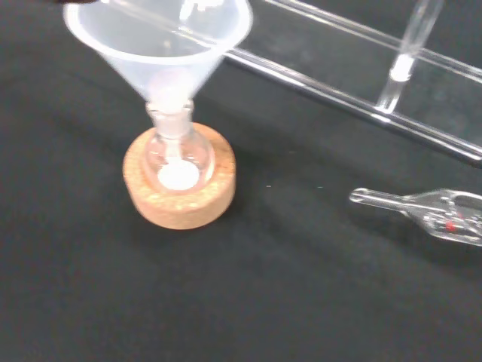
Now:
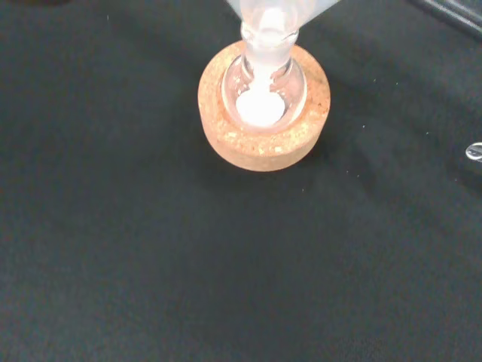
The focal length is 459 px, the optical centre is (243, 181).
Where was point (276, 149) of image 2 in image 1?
[192, 205]
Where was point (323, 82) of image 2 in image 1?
[227, 150]
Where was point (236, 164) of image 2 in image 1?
[162, 224]
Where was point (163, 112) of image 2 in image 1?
[97, 189]
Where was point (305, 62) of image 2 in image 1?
[211, 137]
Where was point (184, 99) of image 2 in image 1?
[114, 177]
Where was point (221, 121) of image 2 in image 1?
[144, 186]
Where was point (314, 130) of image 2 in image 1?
[223, 187]
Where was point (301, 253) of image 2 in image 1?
[223, 294]
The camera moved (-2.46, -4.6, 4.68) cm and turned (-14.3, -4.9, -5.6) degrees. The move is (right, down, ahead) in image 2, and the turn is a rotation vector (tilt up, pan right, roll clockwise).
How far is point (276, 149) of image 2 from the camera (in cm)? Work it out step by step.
In image 1: (192, 205)
Lens distortion: small
Without the rotation = (192, 205) rotated by (14.3, 4.9, 5.6) degrees = (235, 86)
Disparity in y = 86 − 149 = -63 px
Pixels from centre = 86 − 181 = -95 px
Depth = (focal length × move down − pixels from centre × move ahead) / disparity = (459 × (-4.6) − (-95) × 4.68) / (-63) = (-2111.4 − (-444.6)) / (-63) = -1666.8 / (-63) = 26.5 cm
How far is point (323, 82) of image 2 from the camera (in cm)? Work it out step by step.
In image 1: (227, 150)
Lens distortion: small
Without the rotation = (227, 150) rotated by (14.3, 4.9, 5.6) degrees = (276, 31)
Disparity in y = 31 − 82 = -51 px
Pixels from centre = 31 − 181 = -150 px
Depth = (focal length × move down − pixels from centre × move ahead) / disparity = (459 × (-4.6) − (-150) × 4.68) / (-51) = (-2111.4 − (-702)) / (-51) = -1409.4 / (-51) = 27.6 cm
